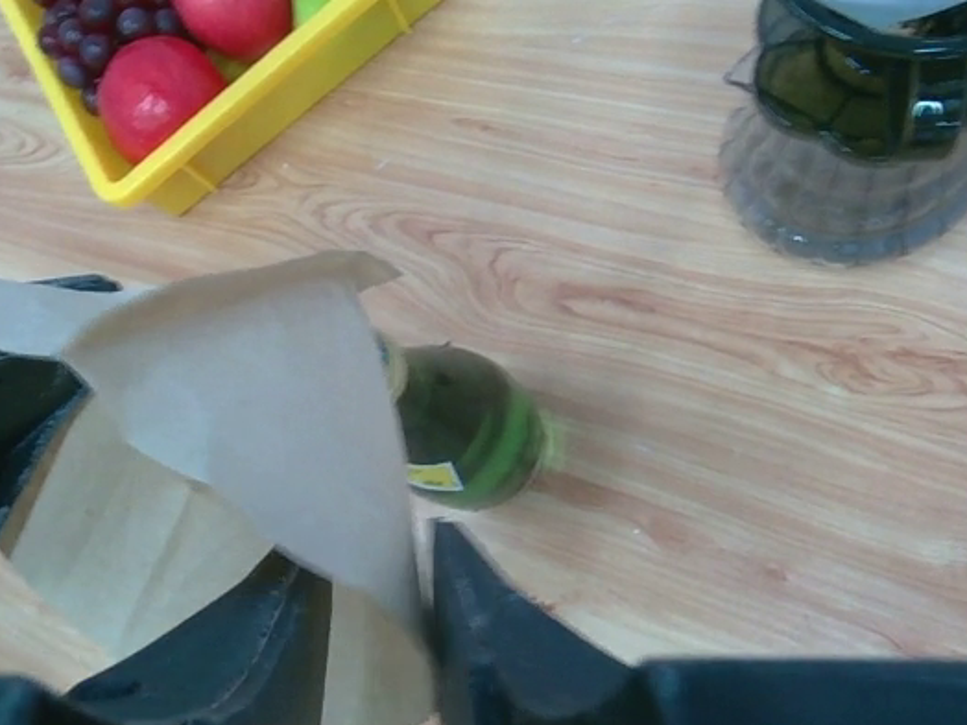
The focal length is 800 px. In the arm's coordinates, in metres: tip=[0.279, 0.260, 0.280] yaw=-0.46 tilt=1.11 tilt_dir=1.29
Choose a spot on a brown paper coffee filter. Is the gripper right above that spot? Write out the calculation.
Brown paper coffee filter: pixel (229, 456)
Spot straight below the gripper: (349, 533)
Offset right in the image ≈ -0.004 m
Offset up in the image ≈ 0.008 m
Image right, in the arm's axes = (cos(yaw), sin(yaw)) = (cos(-0.46), sin(-0.46)) = (0.896, -0.444)
Image up, in the arm's axes = (-sin(yaw), cos(yaw)) = (0.444, 0.896)
Move = offset right × image right + offset up × image up = -0.004 × (0.896, -0.444) + 0.008 × (0.444, 0.896) = (0.000, 0.009) m
Goal = tip + move = (0.279, 0.260) + (0.000, 0.009) = (0.279, 0.269) m
Length of the move = √(0.000² + 0.009²) = 0.009 m
Lined up (within 0.02 m)? 0.009 < 0.02, so yes
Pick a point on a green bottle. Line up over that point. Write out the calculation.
Green bottle: pixel (473, 425)
Spot straight below the gripper: (349, 533)
Offset right in the image ≈ -0.012 m, after correcting for the viewing angle (in raw pixels, the point is right of the landing spot)
Offset up in the image ≈ 0.052 m
Image right, in the arm's axes = (cos(yaw), sin(yaw)) = (cos(-0.46), sin(-0.46)) = (0.896, -0.444)
Image up, in the arm's axes = (-sin(yaw), cos(yaw)) = (0.444, 0.896)
Move = offset right × image right + offset up × image up = -0.012 × (0.896, -0.444) + 0.052 × (0.444, 0.896) = (0.012, 0.052) m
Goal = tip + move = (0.279, 0.260) + (0.012, 0.052) = (0.291, 0.312) m
Length of the move = √(0.012² + 0.052²) = 0.053 m
Lined up already (within 0.02 m)? 0.053 ≥ 0.02, so no
